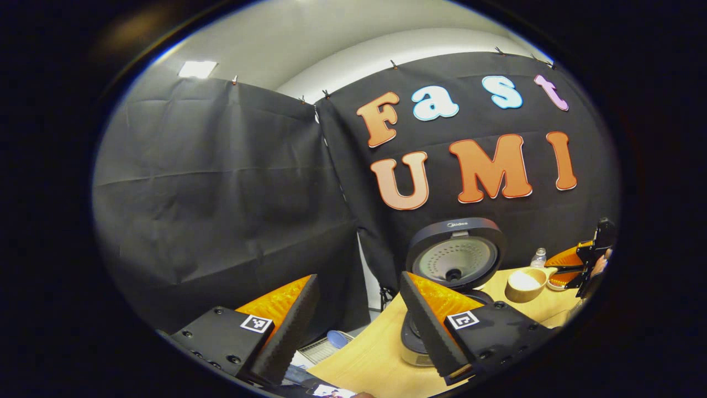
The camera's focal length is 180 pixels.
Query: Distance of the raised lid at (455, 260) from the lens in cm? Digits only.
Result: 34.5
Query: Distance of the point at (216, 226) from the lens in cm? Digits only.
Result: 45.6
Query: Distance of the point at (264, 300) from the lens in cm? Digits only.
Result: 9.2
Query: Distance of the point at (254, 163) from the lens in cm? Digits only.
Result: 66.4
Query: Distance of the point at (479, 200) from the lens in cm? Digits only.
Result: 65.3
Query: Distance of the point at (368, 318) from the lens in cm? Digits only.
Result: 113.6
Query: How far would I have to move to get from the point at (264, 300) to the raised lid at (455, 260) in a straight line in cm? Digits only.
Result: 40.1
